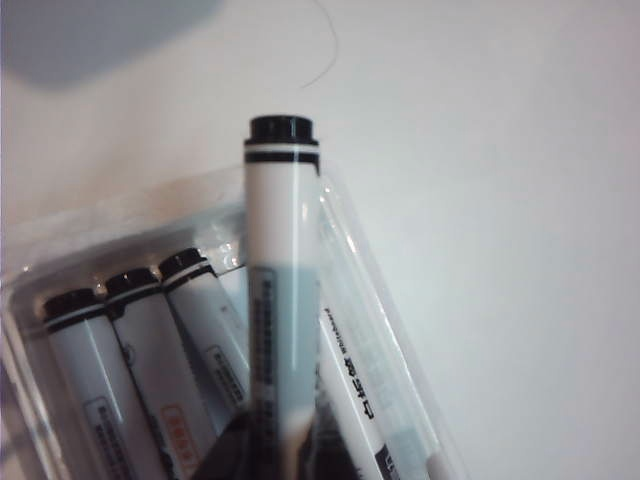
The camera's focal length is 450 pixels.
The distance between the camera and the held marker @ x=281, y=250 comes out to 3.3 in.
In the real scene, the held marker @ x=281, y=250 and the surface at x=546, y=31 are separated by 9.2 in, point to point.
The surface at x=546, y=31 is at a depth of 9.6 in.
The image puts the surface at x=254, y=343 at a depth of 3.4 in.
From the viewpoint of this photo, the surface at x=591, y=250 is 8.8 in away.
